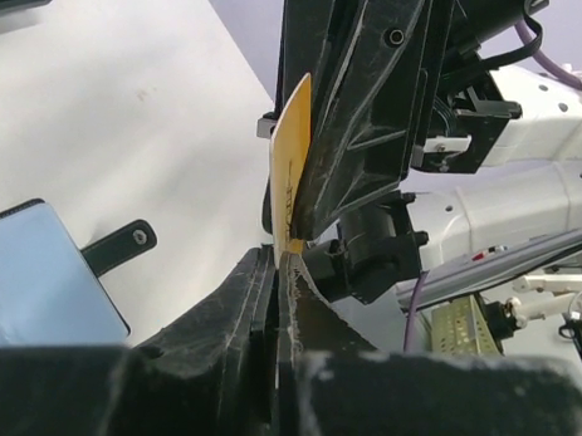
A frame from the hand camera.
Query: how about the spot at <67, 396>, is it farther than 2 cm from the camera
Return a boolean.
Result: true
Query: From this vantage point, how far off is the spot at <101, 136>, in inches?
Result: About 14.7 in from the camera.
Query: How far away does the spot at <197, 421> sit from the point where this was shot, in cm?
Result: It's about 5.1 cm away.
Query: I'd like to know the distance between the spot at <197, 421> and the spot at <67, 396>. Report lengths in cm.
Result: That's roughly 2.2 cm.
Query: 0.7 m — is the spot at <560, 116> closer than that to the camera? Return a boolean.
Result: true
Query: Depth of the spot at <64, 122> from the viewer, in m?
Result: About 0.346 m.
